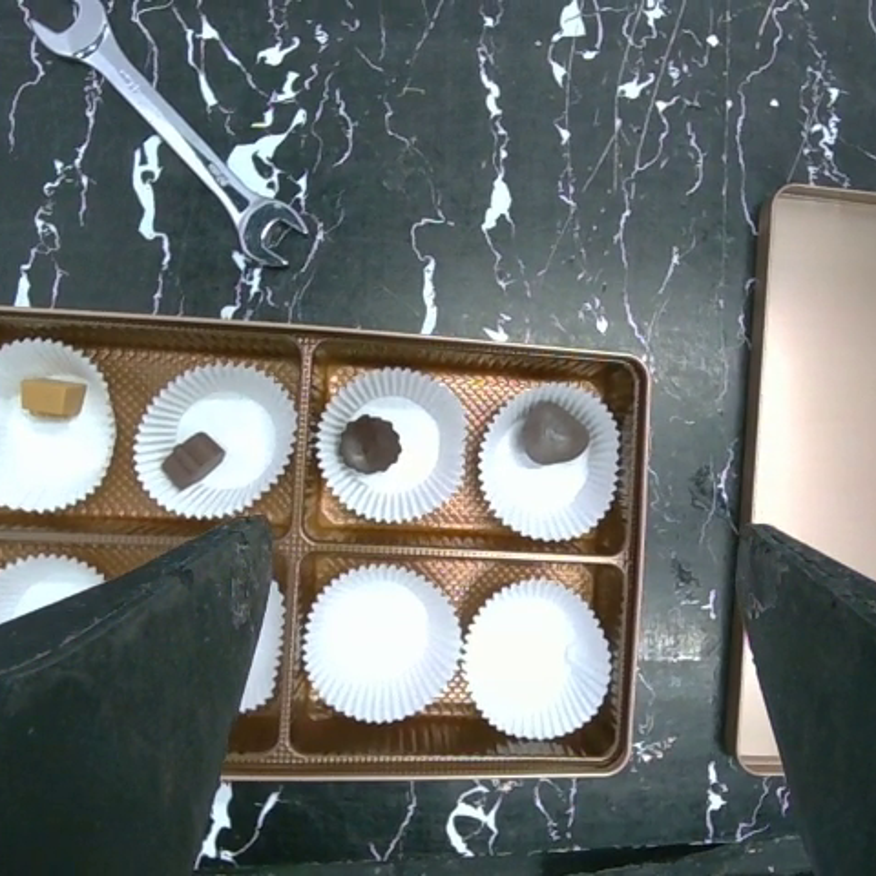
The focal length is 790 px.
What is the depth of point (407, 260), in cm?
41.2
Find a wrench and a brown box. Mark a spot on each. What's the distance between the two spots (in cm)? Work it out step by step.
Wrench: at (174, 128), depth ≈ 39.4 cm
Brown box: at (636, 548), depth ≈ 37.3 cm
Offset across the image ≈ 30.9 cm
Depth offset = 39.4 - 37.3 = 2.1 cm
Distance = √(offset across the image² + depth offset²) = √(30.9² + 2.1²) = 31.0 cm
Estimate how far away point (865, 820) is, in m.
0.095
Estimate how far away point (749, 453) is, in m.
0.433
